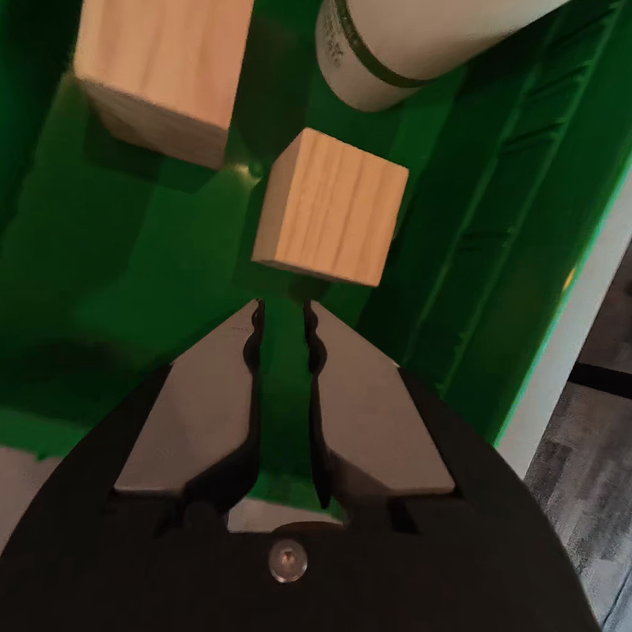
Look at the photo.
Is the green bin located at column 509, row 196 less than 0.07 metres from the camera? No
Less than 0.1 metres between the lens and the spot at column 445, row 216? No
distance camera the spot at column 19, row 509
I need it in m. 0.152 metres
Need to know the nearer one: the spot at column 413, row 466 or the spot at column 124, row 24. The spot at column 413, row 466
